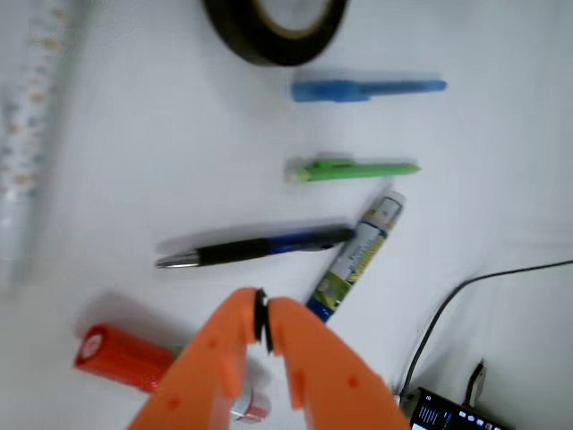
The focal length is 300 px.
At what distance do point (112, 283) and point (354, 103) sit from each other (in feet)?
0.509

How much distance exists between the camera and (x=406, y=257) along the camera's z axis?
0.309m

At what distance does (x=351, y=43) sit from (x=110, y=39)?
116mm

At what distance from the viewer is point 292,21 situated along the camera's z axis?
127 mm

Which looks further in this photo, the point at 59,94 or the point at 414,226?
the point at 414,226

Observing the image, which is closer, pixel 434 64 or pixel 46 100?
pixel 46 100

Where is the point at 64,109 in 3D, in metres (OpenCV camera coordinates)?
(-0.071, -0.034, 0.094)

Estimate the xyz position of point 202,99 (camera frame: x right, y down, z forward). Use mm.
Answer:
(-37, -48, 121)

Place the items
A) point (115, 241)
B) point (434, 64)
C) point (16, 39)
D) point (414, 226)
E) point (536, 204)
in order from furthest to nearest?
point (536, 204) > point (414, 226) > point (434, 64) > point (115, 241) > point (16, 39)

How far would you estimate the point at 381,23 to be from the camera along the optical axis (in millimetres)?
172

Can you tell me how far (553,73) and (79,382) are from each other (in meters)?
0.598

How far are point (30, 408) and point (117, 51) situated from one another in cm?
13.8

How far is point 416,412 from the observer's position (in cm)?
46.3

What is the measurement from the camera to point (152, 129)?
113 mm

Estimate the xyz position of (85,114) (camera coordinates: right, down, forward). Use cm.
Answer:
(-6.7, -3.4, 9.8)

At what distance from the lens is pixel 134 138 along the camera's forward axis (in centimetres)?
11.0

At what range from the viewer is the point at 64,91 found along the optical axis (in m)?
0.092

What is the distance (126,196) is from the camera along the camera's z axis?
115 mm

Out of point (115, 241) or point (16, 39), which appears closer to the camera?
point (16, 39)

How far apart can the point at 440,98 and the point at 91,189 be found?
0.807 ft

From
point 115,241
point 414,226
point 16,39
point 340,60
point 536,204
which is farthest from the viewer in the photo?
point 536,204

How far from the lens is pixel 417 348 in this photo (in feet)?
1.441

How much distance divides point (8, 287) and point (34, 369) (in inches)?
1.47
